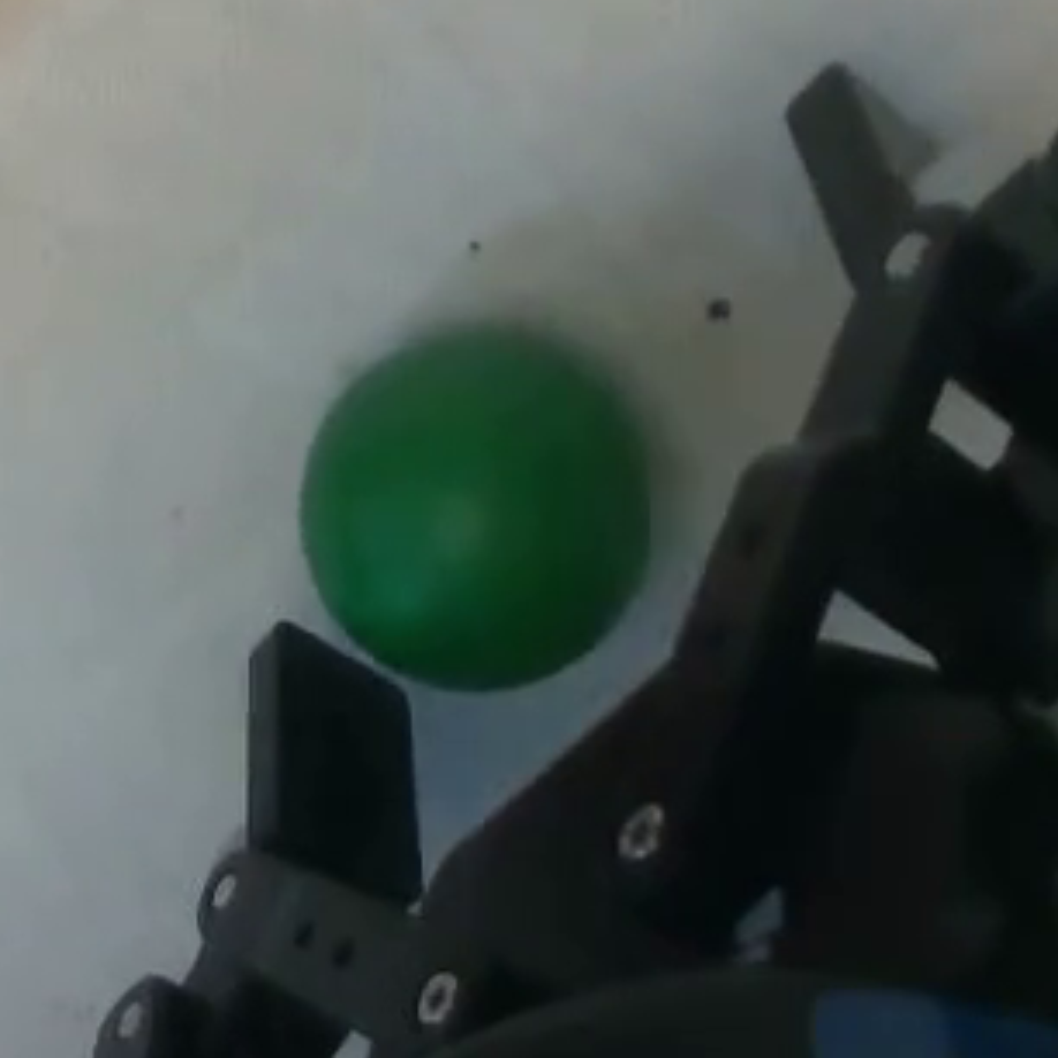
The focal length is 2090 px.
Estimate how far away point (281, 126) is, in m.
0.251
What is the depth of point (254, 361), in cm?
27.3
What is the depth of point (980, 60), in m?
0.238
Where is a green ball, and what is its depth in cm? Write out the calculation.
Location: (475, 485)
Edges: (475, 330), (475, 689)
Apparent size = 689 − 330 = 359 px
Actual size ≈ 4.3 cm
Depth = focal length × actual size ÷ apparent size = 2090 × 4.3 ÷ 359 = 25.0 cm
